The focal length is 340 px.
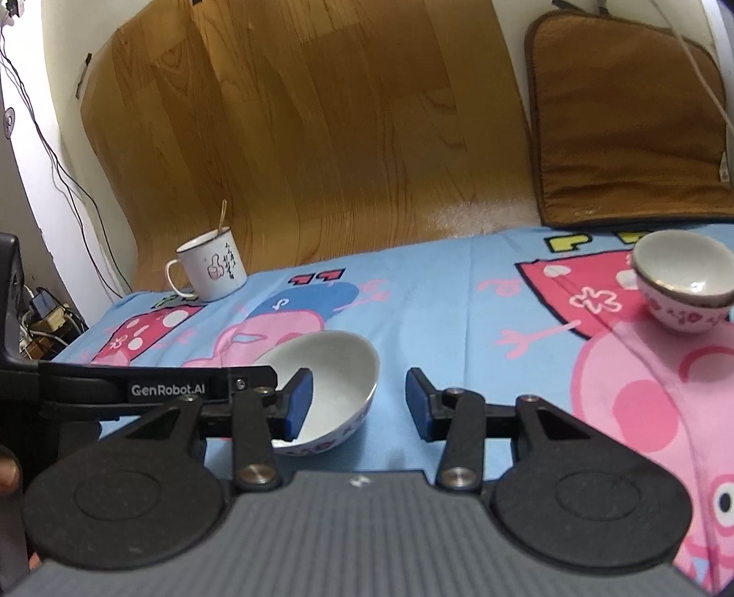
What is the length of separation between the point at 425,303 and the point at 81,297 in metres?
0.744

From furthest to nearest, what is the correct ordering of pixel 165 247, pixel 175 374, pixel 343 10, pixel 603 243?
pixel 165 247 > pixel 343 10 > pixel 603 243 > pixel 175 374

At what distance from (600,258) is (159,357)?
0.469m

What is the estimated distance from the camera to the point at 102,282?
2.112 feet

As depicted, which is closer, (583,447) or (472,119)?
(583,447)

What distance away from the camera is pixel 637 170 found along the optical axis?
329 mm

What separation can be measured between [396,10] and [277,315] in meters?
0.403

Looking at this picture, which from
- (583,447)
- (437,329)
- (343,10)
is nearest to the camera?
(583,447)

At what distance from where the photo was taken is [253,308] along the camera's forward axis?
38.8 centimetres

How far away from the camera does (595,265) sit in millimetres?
257

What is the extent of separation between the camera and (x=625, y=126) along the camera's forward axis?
0.306 meters

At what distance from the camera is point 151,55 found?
1.291ft

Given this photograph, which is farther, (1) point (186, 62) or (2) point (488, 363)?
(1) point (186, 62)

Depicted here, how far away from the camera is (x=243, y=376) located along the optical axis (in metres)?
0.166

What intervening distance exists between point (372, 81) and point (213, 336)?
370mm

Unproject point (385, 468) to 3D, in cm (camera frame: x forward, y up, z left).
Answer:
(15.9, -8.6, -1.3)

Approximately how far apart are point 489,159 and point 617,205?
0.602 feet

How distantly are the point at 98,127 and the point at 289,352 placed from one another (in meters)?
0.692

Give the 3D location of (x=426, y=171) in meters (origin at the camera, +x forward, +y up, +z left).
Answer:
(0.439, 0.171, -0.090)

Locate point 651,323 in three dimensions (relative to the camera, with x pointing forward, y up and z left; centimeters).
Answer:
(17.0, -1.7, -19.7)

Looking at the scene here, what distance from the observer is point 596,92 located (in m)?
0.298

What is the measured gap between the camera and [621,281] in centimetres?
22.2

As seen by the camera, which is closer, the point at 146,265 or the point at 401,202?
the point at 401,202
